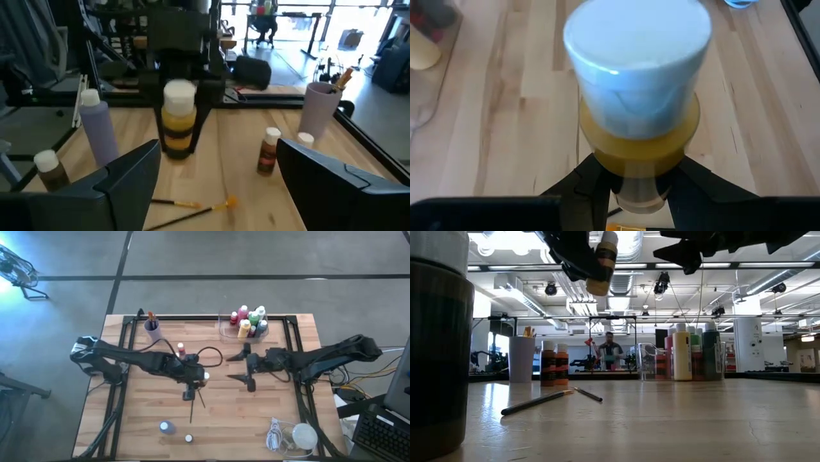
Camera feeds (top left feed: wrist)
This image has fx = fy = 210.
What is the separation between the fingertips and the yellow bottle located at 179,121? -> About 8.2 cm
